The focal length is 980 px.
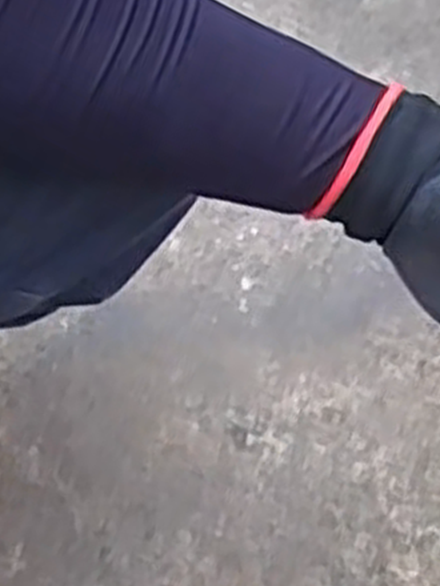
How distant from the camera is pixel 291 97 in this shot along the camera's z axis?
0.397 metres

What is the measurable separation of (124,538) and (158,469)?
0.181 feet

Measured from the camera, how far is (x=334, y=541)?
0.662 m

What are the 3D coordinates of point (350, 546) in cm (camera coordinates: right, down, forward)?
(8.9, 17.4, 66.0)

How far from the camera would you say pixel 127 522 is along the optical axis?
2.178 feet

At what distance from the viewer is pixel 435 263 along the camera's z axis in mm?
401

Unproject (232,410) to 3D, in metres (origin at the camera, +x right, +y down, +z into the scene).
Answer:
(0.009, 0.085, 0.706)

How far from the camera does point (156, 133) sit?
393mm

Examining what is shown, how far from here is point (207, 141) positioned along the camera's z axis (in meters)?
0.396

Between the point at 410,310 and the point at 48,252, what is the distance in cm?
37.2

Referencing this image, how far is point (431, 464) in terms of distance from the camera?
0.695 metres

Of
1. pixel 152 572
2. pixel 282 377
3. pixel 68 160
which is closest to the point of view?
pixel 68 160

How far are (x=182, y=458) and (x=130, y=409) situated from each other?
5.3 centimetres

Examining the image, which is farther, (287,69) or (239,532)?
(239,532)

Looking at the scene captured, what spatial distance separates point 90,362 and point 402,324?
23.6 centimetres

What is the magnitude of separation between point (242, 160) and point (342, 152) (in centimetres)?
4.0

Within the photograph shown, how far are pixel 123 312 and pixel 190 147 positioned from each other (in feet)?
1.188

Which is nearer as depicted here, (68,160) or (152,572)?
(68,160)

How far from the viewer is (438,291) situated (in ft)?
1.340

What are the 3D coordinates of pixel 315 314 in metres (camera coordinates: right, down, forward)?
(0.073, 0.017, 0.751)

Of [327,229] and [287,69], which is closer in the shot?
[287,69]

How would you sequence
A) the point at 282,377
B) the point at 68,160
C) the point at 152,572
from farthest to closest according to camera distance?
the point at 282,377, the point at 152,572, the point at 68,160

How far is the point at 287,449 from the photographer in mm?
693
